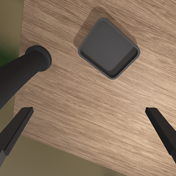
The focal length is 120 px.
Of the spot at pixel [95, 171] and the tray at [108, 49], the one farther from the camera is the spot at pixel [95, 171].
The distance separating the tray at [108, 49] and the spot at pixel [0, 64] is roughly 1.39 metres.
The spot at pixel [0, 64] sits 1.35 metres from the camera.
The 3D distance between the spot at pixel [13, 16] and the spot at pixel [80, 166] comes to 2.32 metres.
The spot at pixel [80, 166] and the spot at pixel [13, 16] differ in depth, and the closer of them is the spot at pixel [13, 16].
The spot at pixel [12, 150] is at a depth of 2.24 metres.
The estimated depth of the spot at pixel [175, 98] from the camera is 0.44 metres.
